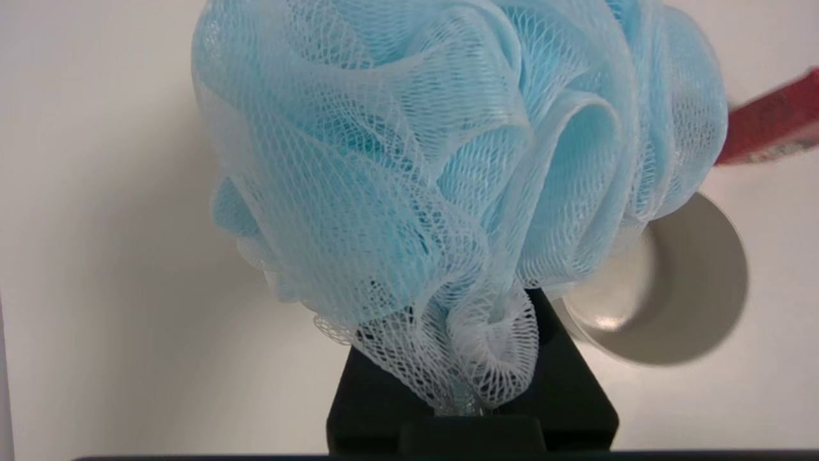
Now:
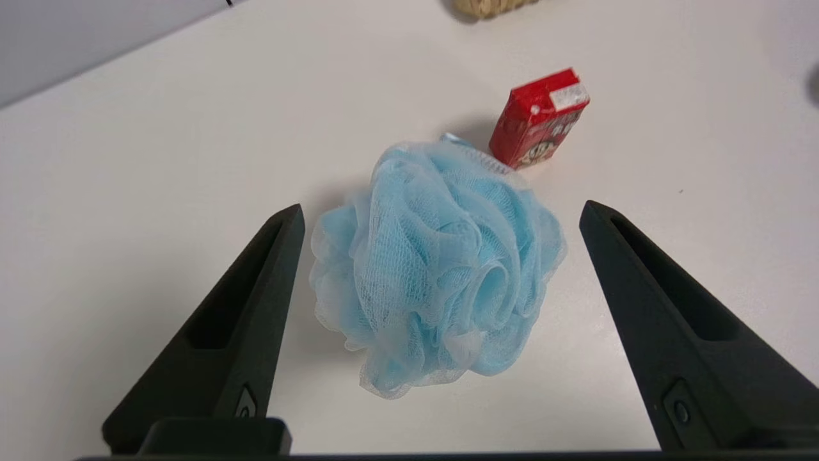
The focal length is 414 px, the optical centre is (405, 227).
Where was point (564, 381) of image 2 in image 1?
[708, 406]
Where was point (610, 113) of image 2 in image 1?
out of view
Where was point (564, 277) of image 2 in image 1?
hidden
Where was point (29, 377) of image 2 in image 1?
[151, 232]
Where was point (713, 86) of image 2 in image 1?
out of view
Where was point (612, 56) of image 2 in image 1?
out of view
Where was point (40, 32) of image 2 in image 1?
out of view
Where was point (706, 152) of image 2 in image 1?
out of view
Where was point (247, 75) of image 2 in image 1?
out of view
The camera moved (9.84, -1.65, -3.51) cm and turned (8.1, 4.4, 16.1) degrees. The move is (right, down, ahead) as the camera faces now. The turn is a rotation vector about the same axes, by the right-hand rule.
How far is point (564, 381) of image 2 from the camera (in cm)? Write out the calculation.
Same point in image 1: (708, 406)
Lens distortion: small
Without the rotation = (708, 406) rotated by (-8.1, -4.4, -16.1) degrees = (722, 377)
Parallax in x = 722 - 564 = 158 px
Pixels from centre = 722 - 405 = 317 px
Depth = (focal length * move right - pixels from centre * move ahead) / parallax = (414 * 9.84 - 317 * (-3.51)) / 158 = (4073.76 - (-1112.67)) / 158 = 5186.43 / 158 = 32.8 cm
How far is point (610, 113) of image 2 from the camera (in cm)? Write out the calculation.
Same point in image 1: out of view, so can't triangulate
Estimated depth: about 39.1 cm
